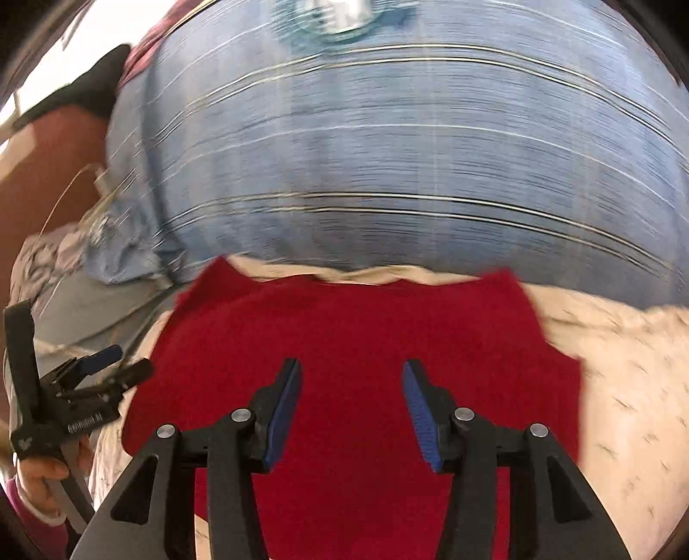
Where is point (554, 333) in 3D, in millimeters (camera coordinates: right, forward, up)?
(188, 187, -36)

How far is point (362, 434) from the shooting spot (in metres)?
0.150

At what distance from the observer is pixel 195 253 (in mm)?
354

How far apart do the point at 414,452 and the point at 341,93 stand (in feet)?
0.945

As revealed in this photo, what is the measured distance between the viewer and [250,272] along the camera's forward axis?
1.031ft

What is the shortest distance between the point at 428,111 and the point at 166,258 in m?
0.423

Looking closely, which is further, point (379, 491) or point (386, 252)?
point (386, 252)

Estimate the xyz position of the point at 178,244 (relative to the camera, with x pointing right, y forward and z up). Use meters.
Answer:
(-0.273, 0.353, 0.078)

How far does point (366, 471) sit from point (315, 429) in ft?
0.143

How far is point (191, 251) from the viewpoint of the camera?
0.355 meters

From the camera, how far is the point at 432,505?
111mm

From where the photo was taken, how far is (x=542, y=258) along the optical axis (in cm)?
20.1

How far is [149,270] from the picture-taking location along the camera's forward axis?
33.5 centimetres

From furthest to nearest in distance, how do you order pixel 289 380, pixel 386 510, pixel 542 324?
pixel 542 324
pixel 386 510
pixel 289 380

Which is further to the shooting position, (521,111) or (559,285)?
(559,285)

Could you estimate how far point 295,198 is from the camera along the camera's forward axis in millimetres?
251

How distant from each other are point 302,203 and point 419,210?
0.376 feet
